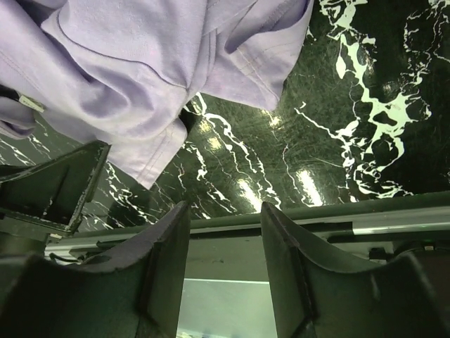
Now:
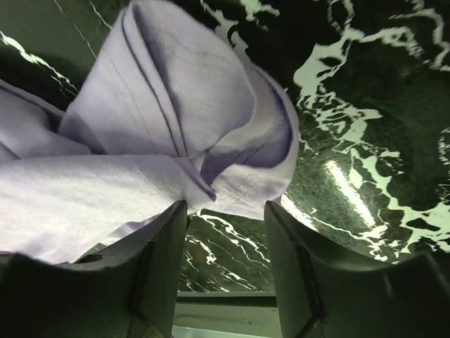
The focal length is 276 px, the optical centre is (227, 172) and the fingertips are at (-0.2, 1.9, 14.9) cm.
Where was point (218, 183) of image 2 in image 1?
[240, 50]
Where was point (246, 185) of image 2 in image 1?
[261, 59]
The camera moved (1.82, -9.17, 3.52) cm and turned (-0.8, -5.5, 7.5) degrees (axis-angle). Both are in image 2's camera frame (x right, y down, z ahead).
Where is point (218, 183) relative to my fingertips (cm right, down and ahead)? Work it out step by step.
Same point in image 1: (240, 50)
Lens distortion: small
Corrected for the turn = (240, 50) rotated by (0.8, 5.5, -7.5) degrees = (250, 42)
Disparity in y = 42 - 183 = -141 px
Pixels from centre = 42 - 172 = -130 px
Depth = (focal length × move down - pixels from centre × move ahead) / disparity = (276 × (-9.17) - (-130) × 3.52) / (-141) = (-2530.92 - (-457.6)) / (-141) = -2073.32 / (-141) = 14.7 cm
Right of the camera = (x - centre x) × depth / focal length = (218 - 227) × 14.7 / 276 = -0.5 cm
Down from the camera = (y - centre y) × depth / focal length = (183 - 172) × 14.7 / 276 = 0.6 cm
From the fingertips = (right, down, depth) - fingertips = (-0.5, 0.6, 14.7) - (-0.2, 1.9, 14.9) = (-0.3, -1.3, -0.2) cm
Between the fingers? maybe
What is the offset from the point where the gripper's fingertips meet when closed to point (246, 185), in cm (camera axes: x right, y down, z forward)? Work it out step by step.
Same point in image 1: (261, 59)
Lens distortion: small
Corrected for the turn = (261, 59) rotated by (0.8, 5.5, -7.5) degrees = (273, 48)
Disparity in y = 48 - 185 = -137 px
Pixels from centre = 48 - 172 = -124 px
Depth = (focal length × move down - pixels from centre × move ahead) / disparity = (276 × (-9.17) - (-124) × 3.52) / (-137) = (-2530.92 - (-436.48)) / (-137) = -2094.44 / (-137) = 15.3 cm
Right of the camera = (x - centre x) × depth / focal length = (246 - 227) × 15.3 / 276 = 1.1 cm
Down from the camera = (y - centre y) × depth / focal length = (185 - 172) × 15.3 / 276 = 0.7 cm
From the fingertips = (right, down, depth) - fingertips = (1.1, 0.7, 15.3) - (-0.2, 1.9, 14.9) = (1.3, -1.2, 0.4) cm
Between the fingers? maybe
